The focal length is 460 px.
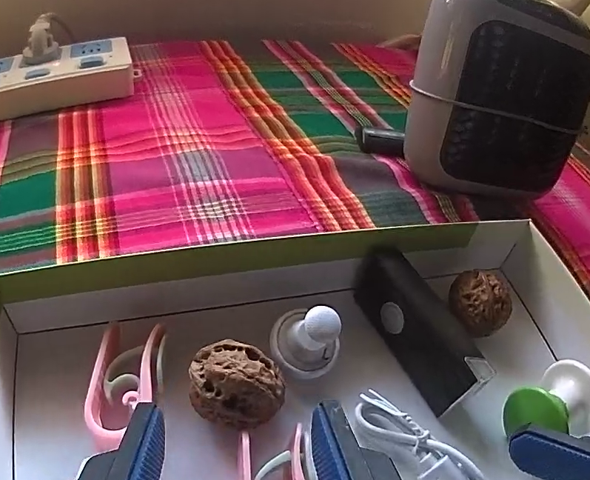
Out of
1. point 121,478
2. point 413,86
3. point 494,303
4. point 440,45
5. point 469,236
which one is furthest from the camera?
point 413,86

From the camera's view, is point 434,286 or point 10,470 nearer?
point 10,470

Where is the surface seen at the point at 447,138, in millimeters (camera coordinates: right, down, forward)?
(85, -58, 242)

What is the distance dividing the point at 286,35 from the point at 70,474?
460mm

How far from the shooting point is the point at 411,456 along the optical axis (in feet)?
0.481

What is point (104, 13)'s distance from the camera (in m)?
0.396

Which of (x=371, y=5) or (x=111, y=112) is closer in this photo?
(x=111, y=112)

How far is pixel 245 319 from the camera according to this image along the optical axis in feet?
0.581

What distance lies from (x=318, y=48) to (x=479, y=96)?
25.4cm

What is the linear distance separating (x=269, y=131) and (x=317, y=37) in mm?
236

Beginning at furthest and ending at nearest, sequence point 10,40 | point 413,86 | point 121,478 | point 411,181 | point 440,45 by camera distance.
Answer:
point 10,40, point 411,181, point 413,86, point 440,45, point 121,478

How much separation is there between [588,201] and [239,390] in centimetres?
33.5

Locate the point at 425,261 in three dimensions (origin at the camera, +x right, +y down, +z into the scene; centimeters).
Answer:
(5.9, 0.9, 20.1)

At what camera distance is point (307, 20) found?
0.473 m

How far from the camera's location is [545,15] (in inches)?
7.87

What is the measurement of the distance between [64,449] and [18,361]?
41mm

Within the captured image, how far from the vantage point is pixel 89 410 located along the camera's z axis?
124 millimetres

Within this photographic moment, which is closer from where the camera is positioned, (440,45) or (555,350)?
(555,350)

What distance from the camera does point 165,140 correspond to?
0.871ft

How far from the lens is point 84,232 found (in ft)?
0.656

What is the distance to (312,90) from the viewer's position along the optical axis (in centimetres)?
35.6

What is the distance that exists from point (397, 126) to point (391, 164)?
0.209 ft

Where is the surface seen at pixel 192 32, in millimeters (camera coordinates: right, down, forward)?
(-102, -223, 443)
